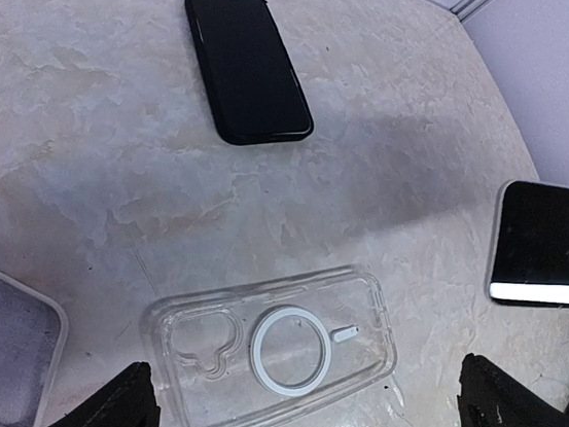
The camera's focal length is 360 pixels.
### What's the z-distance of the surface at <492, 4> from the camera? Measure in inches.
23.2 in

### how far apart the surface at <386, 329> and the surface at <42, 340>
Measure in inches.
8.8 in

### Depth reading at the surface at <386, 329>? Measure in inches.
9.9 in

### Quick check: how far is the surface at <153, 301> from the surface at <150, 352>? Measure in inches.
1.1 in

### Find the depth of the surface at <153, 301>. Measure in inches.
7.2 in

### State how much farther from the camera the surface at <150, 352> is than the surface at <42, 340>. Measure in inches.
1.1 in

